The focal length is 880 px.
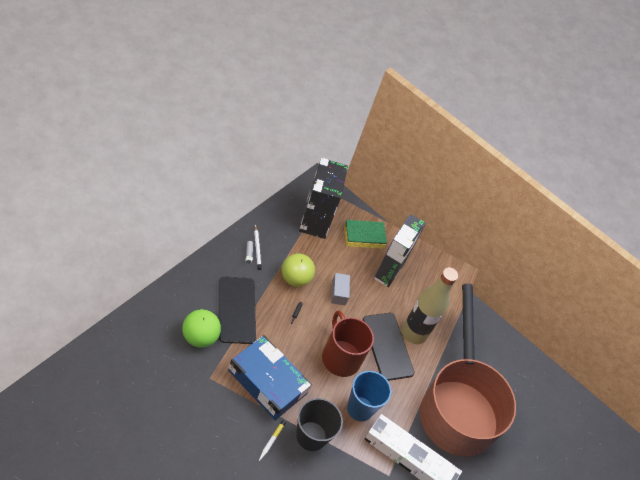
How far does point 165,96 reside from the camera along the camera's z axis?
11.108 ft

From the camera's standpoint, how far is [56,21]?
11.450 ft

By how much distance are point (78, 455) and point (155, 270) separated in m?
1.381

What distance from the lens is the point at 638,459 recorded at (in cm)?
182.9

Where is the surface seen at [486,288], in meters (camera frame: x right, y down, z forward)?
(0.428, 0.125, 2.254)

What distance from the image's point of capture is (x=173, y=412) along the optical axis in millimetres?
1666

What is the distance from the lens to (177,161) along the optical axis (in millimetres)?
3214

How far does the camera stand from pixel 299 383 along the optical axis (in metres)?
1.705

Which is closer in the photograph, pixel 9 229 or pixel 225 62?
pixel 9 229

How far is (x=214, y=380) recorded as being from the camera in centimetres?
172.2

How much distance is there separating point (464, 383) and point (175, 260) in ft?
4.588

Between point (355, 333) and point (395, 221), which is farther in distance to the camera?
point (395, 221)

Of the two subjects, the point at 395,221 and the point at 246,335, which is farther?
the point at 395,221

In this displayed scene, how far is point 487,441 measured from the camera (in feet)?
5.531

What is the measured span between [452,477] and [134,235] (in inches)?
65.06

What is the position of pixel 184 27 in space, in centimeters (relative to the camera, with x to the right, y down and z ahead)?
(-56.1, -88.0, 363.0)

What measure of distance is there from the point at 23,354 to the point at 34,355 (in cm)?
3.2
